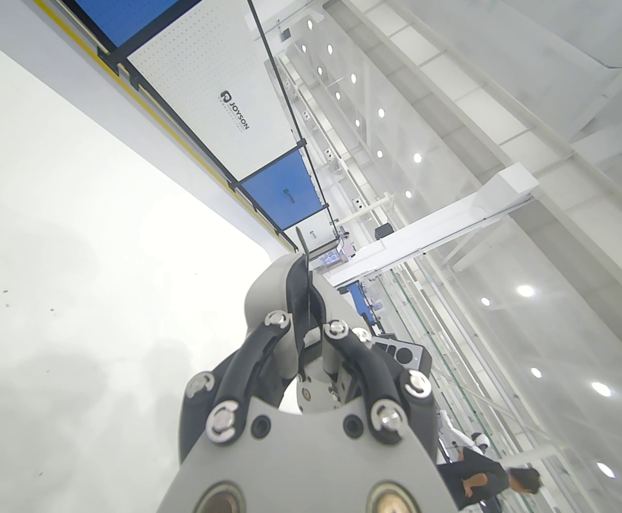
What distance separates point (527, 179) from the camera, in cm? approximately 380.8 centimeters
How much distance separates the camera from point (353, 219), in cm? approximately 674.5 centimeters
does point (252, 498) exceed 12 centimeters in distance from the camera no
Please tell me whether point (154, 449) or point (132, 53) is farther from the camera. point (132, 53)
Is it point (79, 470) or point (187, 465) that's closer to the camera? point (187, 465)
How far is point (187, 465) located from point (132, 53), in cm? approximately 247.7 centimeters
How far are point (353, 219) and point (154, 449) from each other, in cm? approximately 694.1 centimeters
